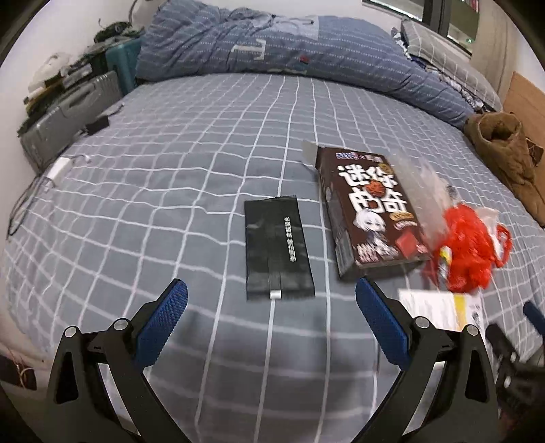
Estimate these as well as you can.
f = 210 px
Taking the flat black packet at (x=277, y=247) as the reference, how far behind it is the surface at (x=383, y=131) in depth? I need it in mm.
205
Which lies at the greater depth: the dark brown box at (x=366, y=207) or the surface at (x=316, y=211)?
surface at (x=316, y=211)
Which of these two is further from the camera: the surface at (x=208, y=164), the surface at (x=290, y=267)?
surface at (x=208, y=164)
